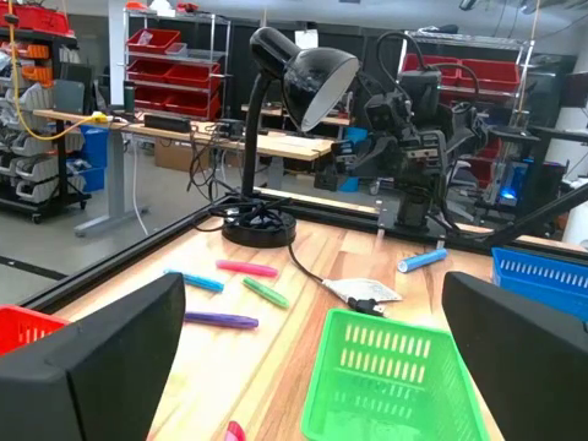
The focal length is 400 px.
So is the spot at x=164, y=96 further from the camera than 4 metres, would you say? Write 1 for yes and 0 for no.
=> 1
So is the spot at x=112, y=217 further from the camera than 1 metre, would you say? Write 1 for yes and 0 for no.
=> 1
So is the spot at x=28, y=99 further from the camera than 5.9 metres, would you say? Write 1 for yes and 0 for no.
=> 0
